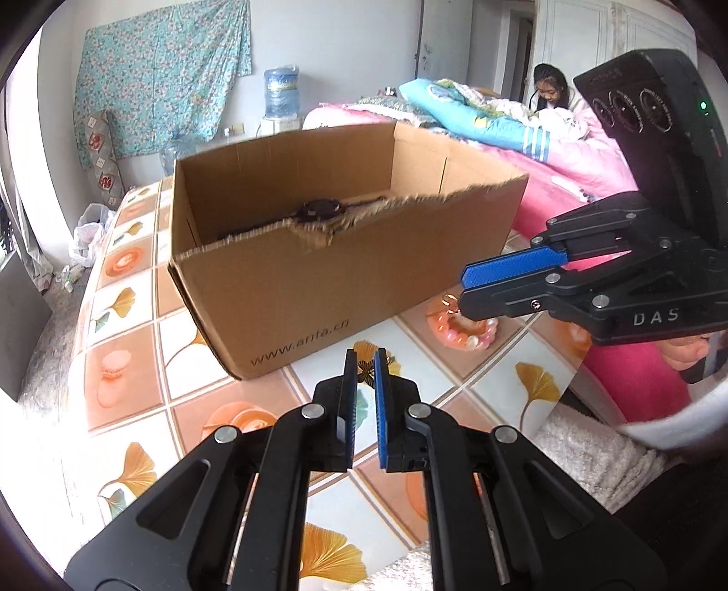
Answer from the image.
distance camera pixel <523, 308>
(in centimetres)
11.2 centimetres, roughly.
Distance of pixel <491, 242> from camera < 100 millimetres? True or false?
False
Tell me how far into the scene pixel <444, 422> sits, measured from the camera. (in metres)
It's 0.073 metres away.
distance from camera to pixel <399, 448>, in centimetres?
Maybe 6.9 centimetres.
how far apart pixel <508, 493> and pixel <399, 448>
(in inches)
The distance is about 1.3 inches.
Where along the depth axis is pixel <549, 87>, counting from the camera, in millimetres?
I'd say 945 millimetres.
